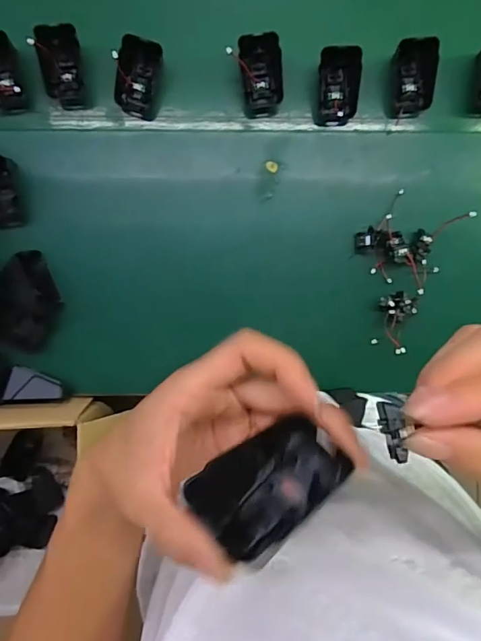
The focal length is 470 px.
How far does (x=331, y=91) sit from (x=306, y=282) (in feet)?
0.699

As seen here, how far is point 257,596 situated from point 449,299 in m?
0.399

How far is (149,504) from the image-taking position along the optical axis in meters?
0.208

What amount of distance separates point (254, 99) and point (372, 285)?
24.4 cm

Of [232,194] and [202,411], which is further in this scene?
[232,194]

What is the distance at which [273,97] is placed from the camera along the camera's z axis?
0.514 m

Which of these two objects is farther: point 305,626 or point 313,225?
point 313,225

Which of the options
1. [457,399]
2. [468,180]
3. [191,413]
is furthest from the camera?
[468,180]

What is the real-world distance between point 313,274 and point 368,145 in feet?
0.514

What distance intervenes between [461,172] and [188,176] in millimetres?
303

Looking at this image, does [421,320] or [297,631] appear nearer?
[297,631]

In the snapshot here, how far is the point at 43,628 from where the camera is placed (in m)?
0.277

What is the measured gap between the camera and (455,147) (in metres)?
0.517

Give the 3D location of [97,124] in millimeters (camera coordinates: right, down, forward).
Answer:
(-159, -218, 520)

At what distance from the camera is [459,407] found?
0.542 ft

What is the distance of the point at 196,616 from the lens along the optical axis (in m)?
0.257

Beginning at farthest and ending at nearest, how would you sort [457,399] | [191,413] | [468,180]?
[468,180]
[191,413]
[457,399]

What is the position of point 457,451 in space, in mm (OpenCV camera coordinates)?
(83, 50, 178)

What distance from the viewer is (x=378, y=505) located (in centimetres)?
28.1

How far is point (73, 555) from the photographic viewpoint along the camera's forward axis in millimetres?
273

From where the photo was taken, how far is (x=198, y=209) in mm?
523

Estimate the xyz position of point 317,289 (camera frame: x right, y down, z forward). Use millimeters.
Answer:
(86, -35, 523)

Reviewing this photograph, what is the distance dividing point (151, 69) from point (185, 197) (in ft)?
0.463
